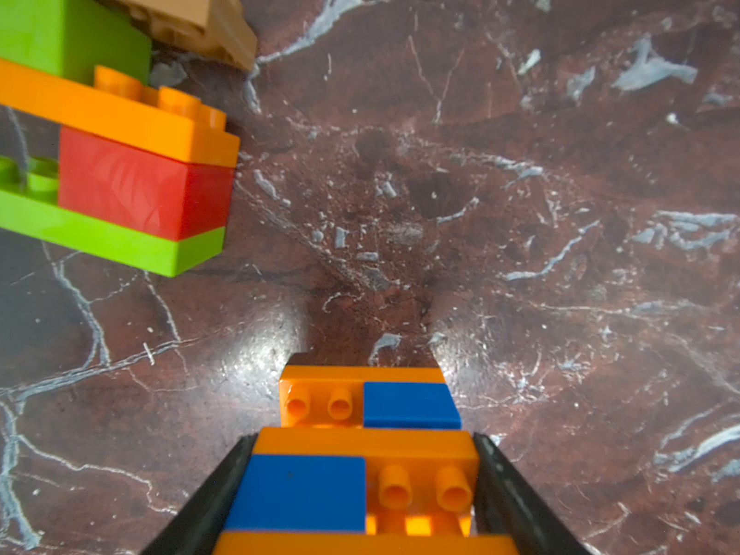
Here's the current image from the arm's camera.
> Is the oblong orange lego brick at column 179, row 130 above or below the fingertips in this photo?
above
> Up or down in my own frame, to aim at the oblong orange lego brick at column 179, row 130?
up
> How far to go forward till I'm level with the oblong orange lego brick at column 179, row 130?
2.0 cm
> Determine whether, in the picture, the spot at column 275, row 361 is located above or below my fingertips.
above
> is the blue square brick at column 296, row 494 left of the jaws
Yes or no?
yes
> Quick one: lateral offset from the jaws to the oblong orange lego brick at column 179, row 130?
4.5 cm left
